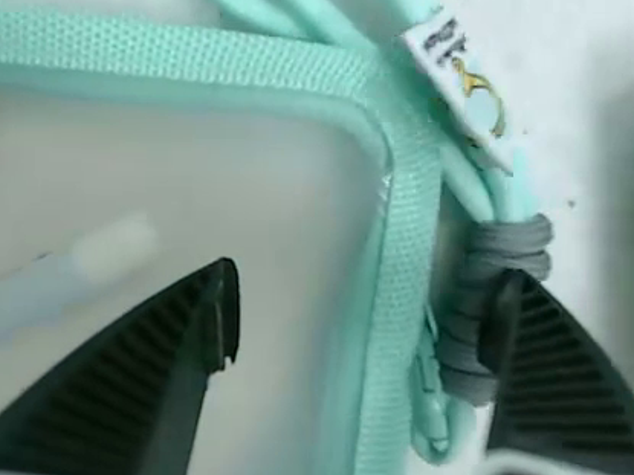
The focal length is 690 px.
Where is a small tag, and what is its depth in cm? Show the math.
Pixel: (437, 42)
Edge pixels: (424, 22), (511, 153)
Apparent span = sqrt((511 - 424)**2 + (153 - 22)**2) = 157 px
Real span ~ 3.0 cm
Distance = focal length * real span / apparent span = 690 * 3.0 / 157 = 13.2 cm
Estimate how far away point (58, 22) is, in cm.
13.2
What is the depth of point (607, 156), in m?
0.141
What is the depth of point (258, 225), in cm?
14.3
